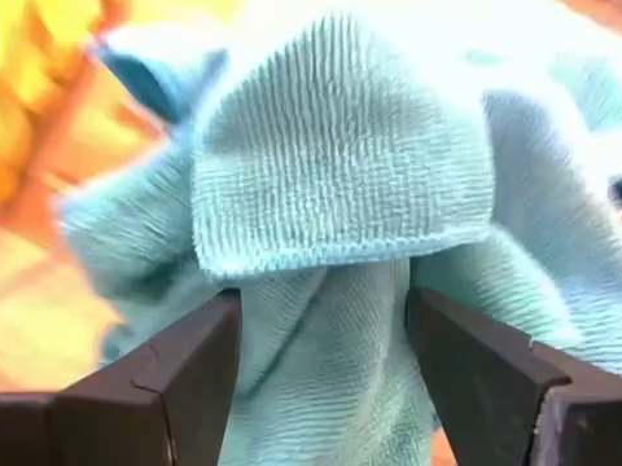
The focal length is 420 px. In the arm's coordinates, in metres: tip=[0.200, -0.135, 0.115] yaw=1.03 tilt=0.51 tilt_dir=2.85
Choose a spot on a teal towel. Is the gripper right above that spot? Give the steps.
Teal towel: pixel (350, 194)
Going straight down, the gripper lands at: (332, 306)
Error right in the picture ≈ 0.005 m
Error up in the picture ≈ 0.025 m
Picture right, in the arm's axes = (cos(yaw), sin(yaw)) = (cos(1.03), sin(1.03)) = (0.515, 0.857)
Picture up, in the arm's axes = (-sin(yaw), cos(yaw)) = (-0.857, 0.515)
Move = error right · picture right + error up · picture up = 0.005 · (0.515, 0.857) + 0.025 · (-0.857, 0.515) = (-0.019, 0.017) m
Target = tip + move = (0.200, -0.135) + (-0.019, 0.017) = (0.181, -0.118) m
Length of the move = √((-0.019)² + 0.017²) = 0.025 m
Lined up (within 0.02 m)? 0.025 ≥ 0.02, so no
